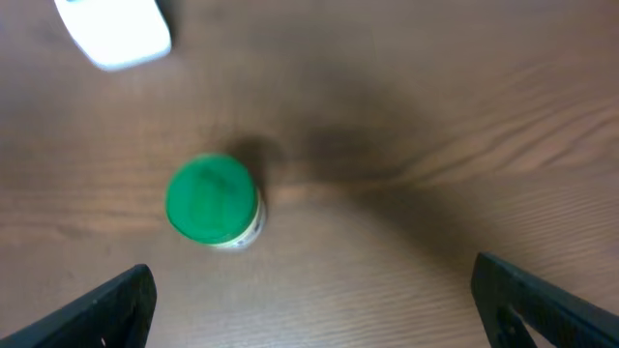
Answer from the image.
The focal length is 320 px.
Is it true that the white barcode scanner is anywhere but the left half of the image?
no
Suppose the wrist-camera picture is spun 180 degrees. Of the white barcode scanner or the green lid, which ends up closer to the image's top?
the green lid
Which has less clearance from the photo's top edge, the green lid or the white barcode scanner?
the white barcode scanner
